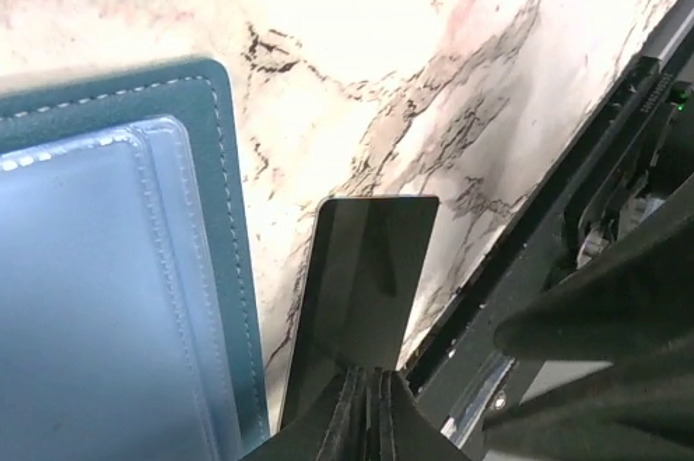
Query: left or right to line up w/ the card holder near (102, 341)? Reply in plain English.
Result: To bring the tool in line with the card holder, nudge it left.
